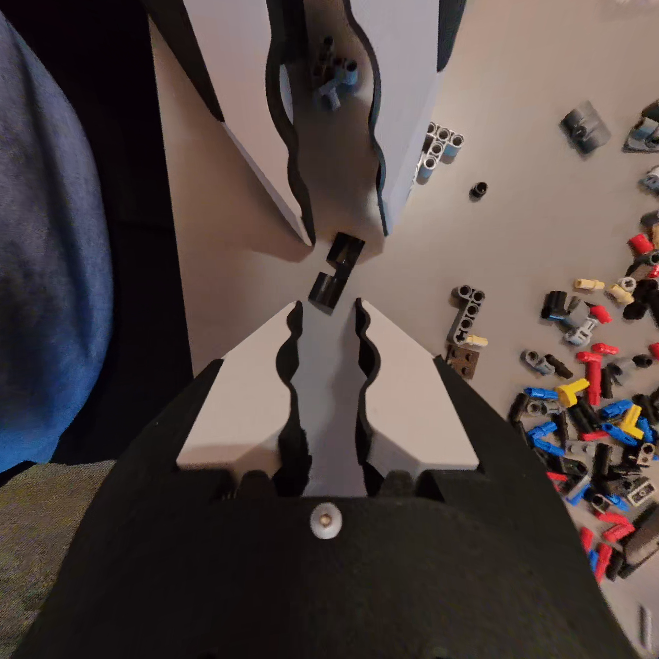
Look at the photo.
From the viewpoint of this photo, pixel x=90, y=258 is 20.5 cm away.
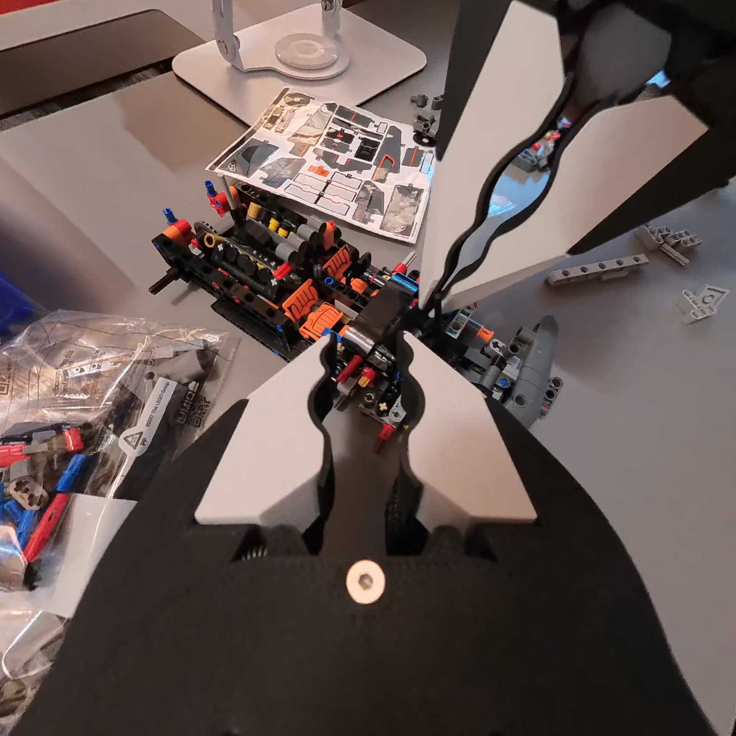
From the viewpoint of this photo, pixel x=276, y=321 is 17.0 cm away.
